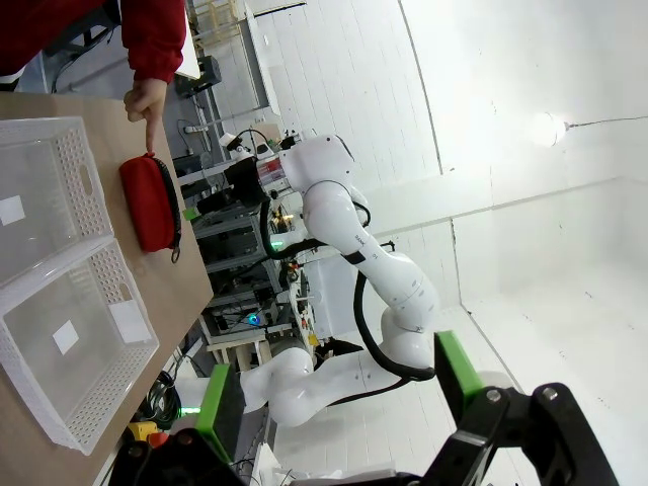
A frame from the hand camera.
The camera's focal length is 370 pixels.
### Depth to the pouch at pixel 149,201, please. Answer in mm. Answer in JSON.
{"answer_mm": 716}

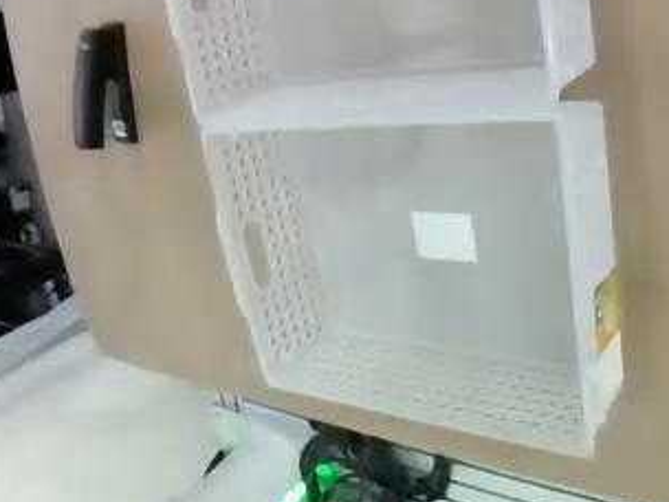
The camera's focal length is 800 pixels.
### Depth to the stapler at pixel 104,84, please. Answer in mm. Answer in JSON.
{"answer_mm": 717}

